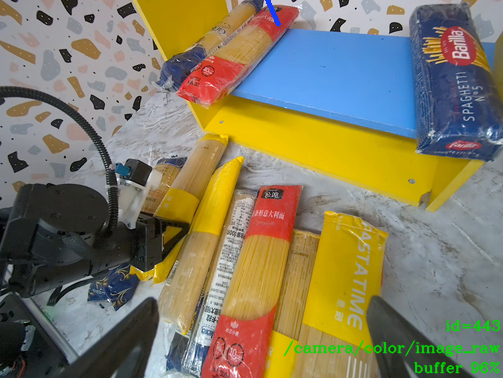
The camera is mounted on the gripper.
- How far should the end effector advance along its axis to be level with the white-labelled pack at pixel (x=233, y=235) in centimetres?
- 21.7 cm.
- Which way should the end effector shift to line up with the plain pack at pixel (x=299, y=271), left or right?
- Right.
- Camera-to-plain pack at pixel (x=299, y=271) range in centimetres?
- 30.5 cm.
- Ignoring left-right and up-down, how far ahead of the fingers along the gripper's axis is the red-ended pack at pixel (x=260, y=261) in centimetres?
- 17.0 cm.
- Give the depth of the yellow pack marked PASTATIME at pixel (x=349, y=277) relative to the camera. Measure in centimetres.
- 26.5 cm.
